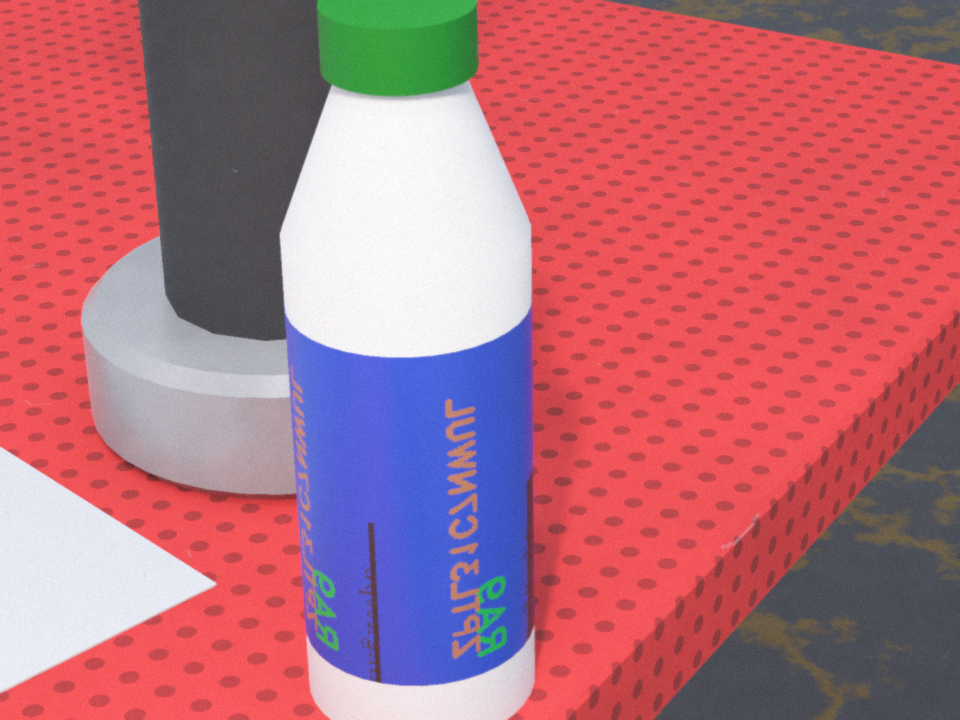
Query: camera to point (168,117) distance pls
Use inches.
Result: Roughly 21.4 inches
Query: For this image, is the bottle seen at (411,377) less than 10 inches away from the camera? (yes/no)
Result: No
Query: From where this photo was taken, how far away is point (197,113)? Use inches.
Result: Roughly 21.1 inches
Query: How far away does point (143,205) sit from the point where this was shot? Use inches.
Result: Roughly 28.4 inches
Query: For my depth test, please say which of point (415,600) and point (923,327) is the farther object.
Result: Point (923,327)
